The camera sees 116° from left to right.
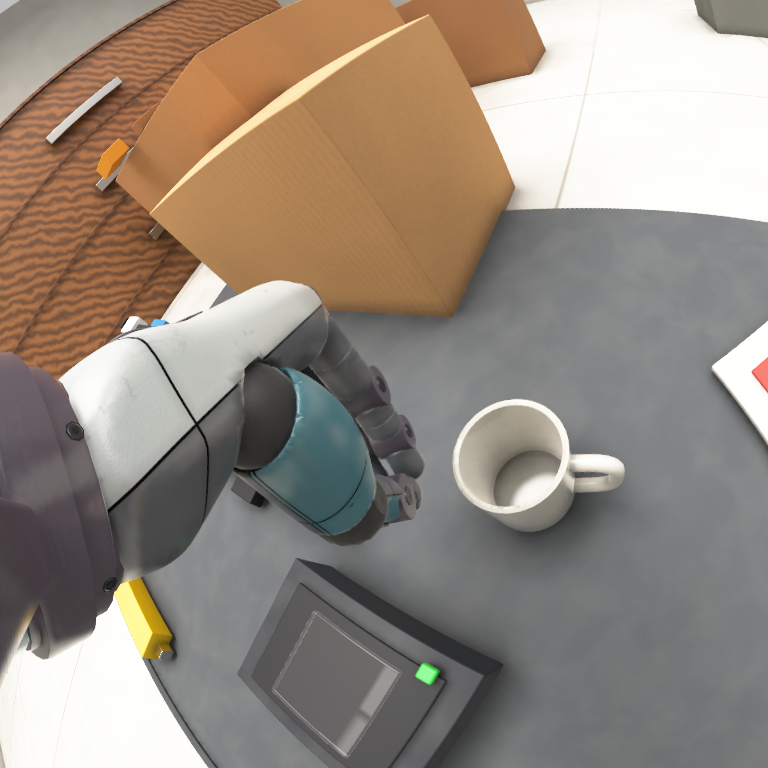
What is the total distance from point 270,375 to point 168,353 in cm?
2.9

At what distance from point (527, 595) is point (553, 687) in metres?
0.079

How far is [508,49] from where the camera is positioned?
731 mm

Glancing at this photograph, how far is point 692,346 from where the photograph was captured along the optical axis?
0.864ft

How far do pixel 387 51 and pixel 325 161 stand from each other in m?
0.153

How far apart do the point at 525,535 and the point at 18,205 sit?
4.927 feet

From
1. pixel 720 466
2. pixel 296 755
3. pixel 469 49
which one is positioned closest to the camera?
pixel 720 466

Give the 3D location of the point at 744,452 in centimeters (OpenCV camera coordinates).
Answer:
(28.1, 5.3, 19.9)

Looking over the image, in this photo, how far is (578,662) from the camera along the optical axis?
0.197m

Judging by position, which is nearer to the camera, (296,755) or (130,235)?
(296,755)

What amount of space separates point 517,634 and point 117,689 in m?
0.712

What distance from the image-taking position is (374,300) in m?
0.486

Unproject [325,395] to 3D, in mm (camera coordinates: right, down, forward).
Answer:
(-17, 3, 109)

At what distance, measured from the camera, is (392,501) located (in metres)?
0.159

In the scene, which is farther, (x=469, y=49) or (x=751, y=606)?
(x=469, y=49)

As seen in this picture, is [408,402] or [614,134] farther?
[614,134]

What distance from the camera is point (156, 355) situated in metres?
0.073

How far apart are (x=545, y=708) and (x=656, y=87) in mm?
1025

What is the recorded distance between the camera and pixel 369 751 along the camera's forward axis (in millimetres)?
178

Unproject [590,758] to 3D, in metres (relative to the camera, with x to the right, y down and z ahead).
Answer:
(0.146, 0.266, 0.146)

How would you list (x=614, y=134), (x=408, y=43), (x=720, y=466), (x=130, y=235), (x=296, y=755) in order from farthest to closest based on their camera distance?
(x=130, y=235) → (x=614, y=134) → (x=408, y=43) → (x=296, y=755) → (x=720, y=466)

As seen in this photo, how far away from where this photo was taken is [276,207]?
1.264 feet

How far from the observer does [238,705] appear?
0.984 ft
